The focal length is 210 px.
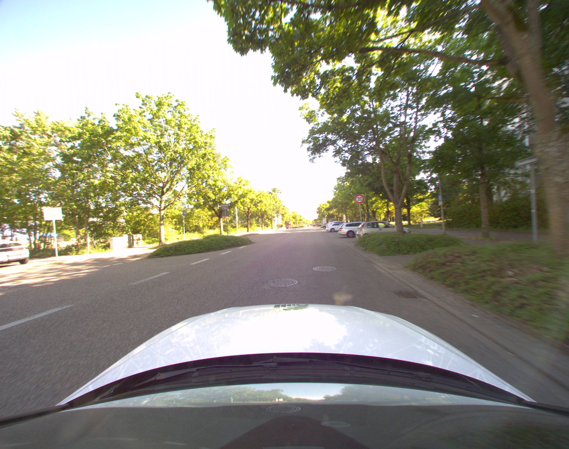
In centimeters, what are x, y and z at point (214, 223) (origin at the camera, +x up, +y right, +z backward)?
(1, -1270, -3655)

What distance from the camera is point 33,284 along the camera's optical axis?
704cm

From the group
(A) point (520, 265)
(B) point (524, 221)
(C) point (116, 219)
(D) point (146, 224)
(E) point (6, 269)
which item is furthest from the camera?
(D) point (146, 224)

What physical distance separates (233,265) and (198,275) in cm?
175

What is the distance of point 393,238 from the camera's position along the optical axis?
9785 millimetres

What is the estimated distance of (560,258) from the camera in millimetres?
3589

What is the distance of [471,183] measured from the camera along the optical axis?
17006 mm

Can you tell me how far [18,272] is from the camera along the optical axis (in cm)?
978

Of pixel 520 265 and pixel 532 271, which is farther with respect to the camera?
pixel 520 265

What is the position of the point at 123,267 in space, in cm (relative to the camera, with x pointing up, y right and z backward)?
(-194, -738, -953)

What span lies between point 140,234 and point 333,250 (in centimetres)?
1749

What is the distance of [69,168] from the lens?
48.5 ft

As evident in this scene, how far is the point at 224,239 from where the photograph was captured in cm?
1608

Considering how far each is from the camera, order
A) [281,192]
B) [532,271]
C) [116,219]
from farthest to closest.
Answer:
1. [281,192]
2. [116,219]
3. [532,271]

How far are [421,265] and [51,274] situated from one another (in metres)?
13.8

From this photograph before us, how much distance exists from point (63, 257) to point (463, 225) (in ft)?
101

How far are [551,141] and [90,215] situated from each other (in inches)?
903

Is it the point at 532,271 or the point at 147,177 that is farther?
the point at 147,177

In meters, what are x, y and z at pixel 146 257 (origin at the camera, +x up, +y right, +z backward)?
(-2.02, -8.56, -12.84)

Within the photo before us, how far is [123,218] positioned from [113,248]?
556 centimetres

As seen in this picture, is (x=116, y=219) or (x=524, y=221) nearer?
(x=524, y=221)

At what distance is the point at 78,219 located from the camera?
16.1 meters

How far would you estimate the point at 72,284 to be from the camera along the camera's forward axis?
6.65 metres
